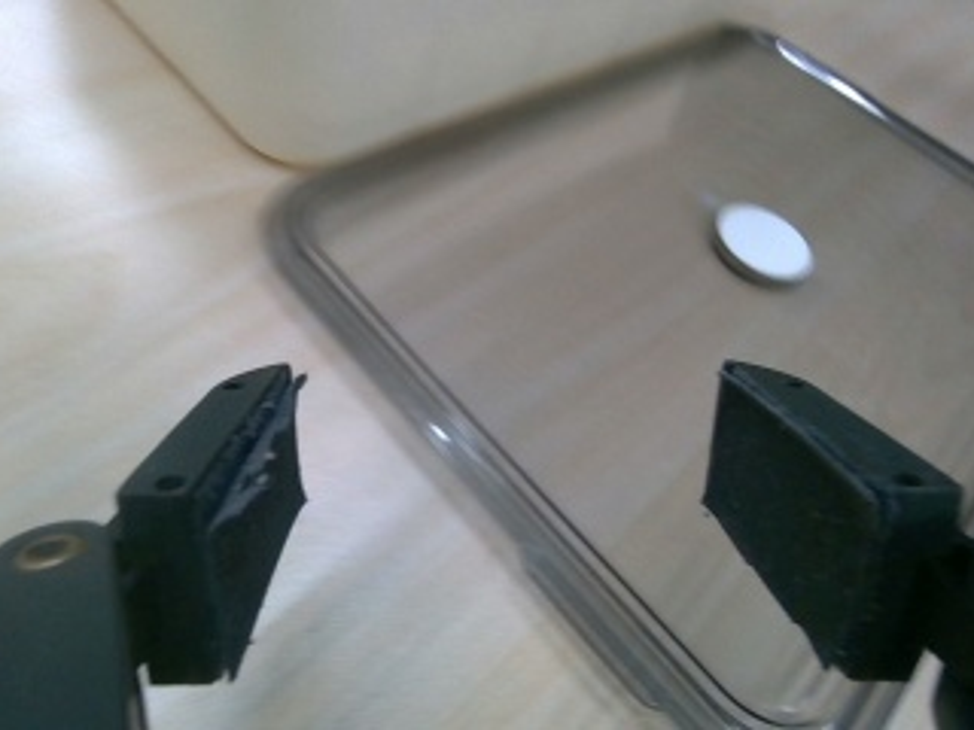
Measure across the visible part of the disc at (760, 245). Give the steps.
Physical span ≈ 4.2 cm
Endpoints: (719, 205), (797, 282)
Apparent span = √((797 - 719)² + (282 - 205)²) = 110 px
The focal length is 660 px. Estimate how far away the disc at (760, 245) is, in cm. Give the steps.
Distance = focal length × physical span / apparent span = 660 × 4.2 / 110 = 25.2 cm
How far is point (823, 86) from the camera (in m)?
0.325
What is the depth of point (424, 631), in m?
0.146
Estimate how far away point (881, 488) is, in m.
0.067
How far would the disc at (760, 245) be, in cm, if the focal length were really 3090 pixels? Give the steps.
Distance = focal length × physical span / apparent span = 3090 × 4.2 / 110 = 118.0 cm
